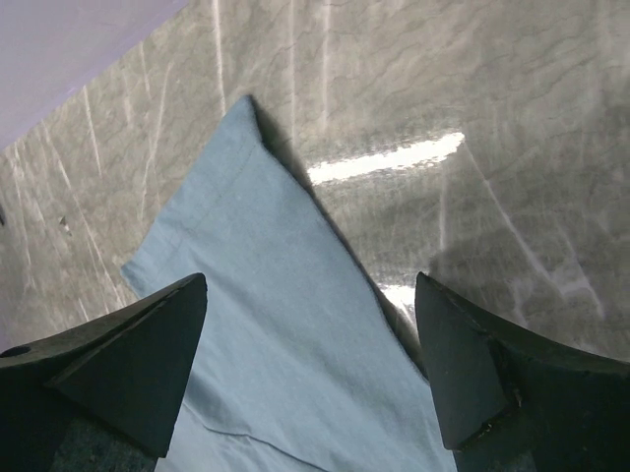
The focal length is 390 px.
**Question:** how far away is the shirt at pixel (256,324) from the camera in this shot
In mm, please.
**Answer:** approximately 225 mm

**Question:** Between point (520,439) and point (437,185), what's closest to the camera?
**Answer:** point (520,439)

**Question:** Distance, point (394,399) to the shirt at pixel (256,324)? In mm, please.
**Answer:** approximately 89 mm

**Question:** How far away from the viewer does point (421,328) sit? In mm, please.
**Answer:** approximately 135 mm

